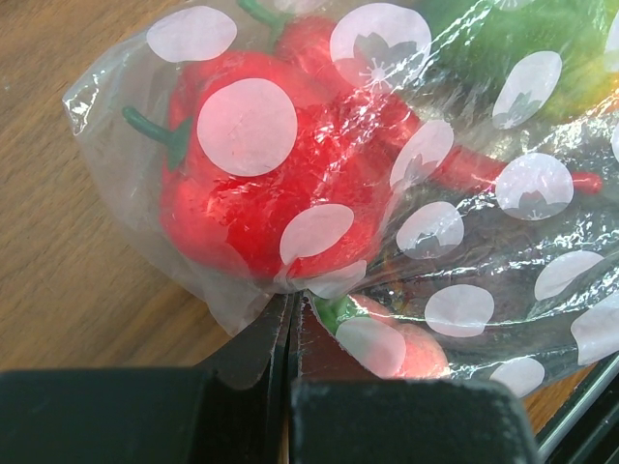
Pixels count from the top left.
<question>Which is the far one, pixel (x=173, y=355) or pixel (x=595, y=85)?</question>
<answer>pixel (x=173, y=355)</answer>
<question>Distance from pixel (x=293, y=250) to pixel (x=173, y=355)?</question>
<answer>9.8 cm</answer>
<question>Can you tell how far pixel (x=559, y=95) is from the camera?</question>
<answer>14.3 cm</answer>
<question>Tell me the distance from the viewpoint to pixel (x=293, y=250).</question>
<answer>11.8 cm</answer>
<question>What is the true 3D distance from pixel (x=559, y=95) to pixel (x=501, y=184)?</question>
<answer>4.1 cm</answer>
<question>How far does pixel (x=305, y=194) lie from the point of view of this shot?</question>
<answer>11.3 cm</answer>
